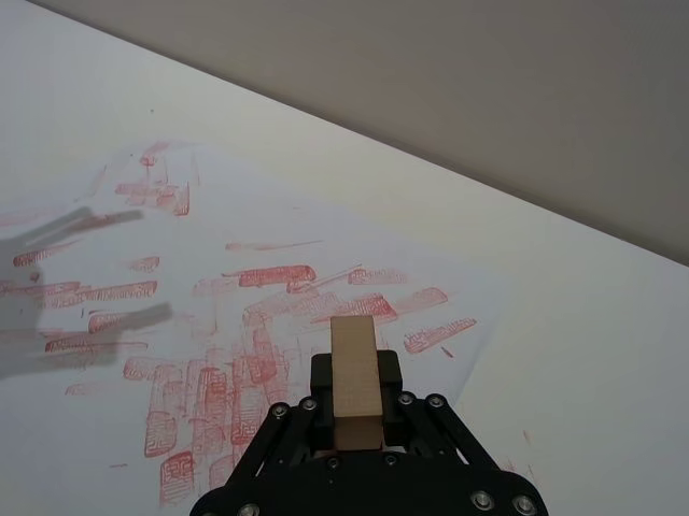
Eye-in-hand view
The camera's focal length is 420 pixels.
The camera is separated from the spot at pixel (554, 112) by 27.7 cm.
The spot at pixel (114, 415) has a depth from the camera of 17.9 cm.
Between the spot at pixel (507, 123) and the stamp at (354, 372), the one that comes first in depth is the stamp at (354, 372).
The spot at pixel (604, 316) lies at roughly 23.0 cm from the camera.
The spot at pixel (378, 66) has a depth from the camera of 32.7 cm.
